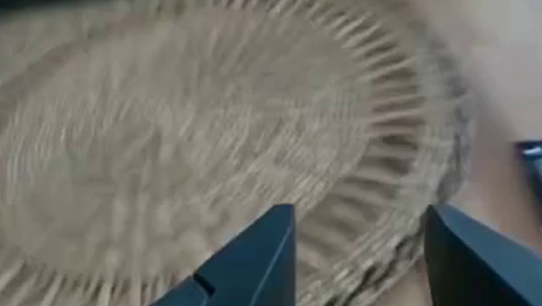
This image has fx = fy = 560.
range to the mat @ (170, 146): 36.0 cm
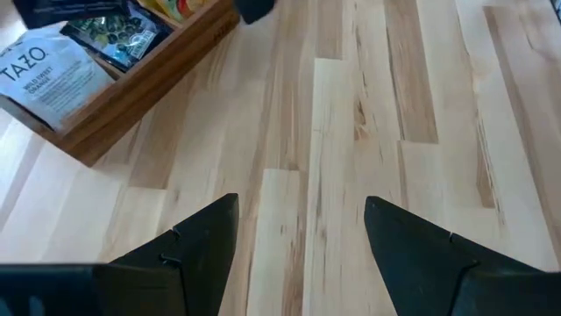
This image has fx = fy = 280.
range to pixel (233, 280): 23.6 cm
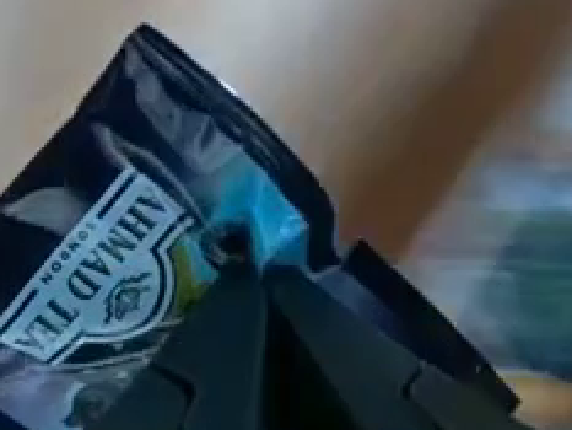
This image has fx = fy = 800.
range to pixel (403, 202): 27.3 cm
